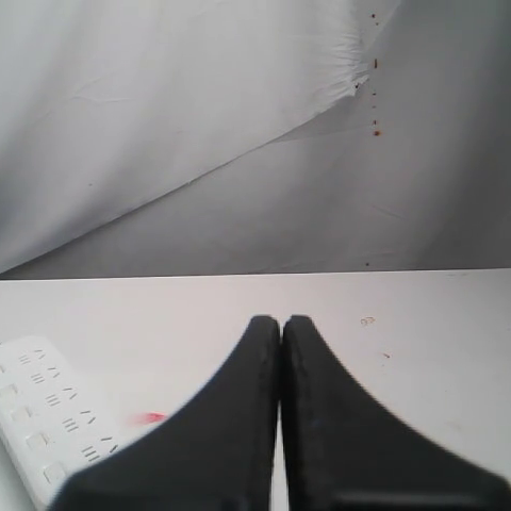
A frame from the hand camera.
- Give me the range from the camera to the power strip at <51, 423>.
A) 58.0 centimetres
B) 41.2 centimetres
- B
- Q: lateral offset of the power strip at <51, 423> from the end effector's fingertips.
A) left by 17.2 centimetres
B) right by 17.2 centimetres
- A
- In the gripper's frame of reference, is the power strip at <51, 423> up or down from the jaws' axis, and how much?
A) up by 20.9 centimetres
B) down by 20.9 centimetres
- B
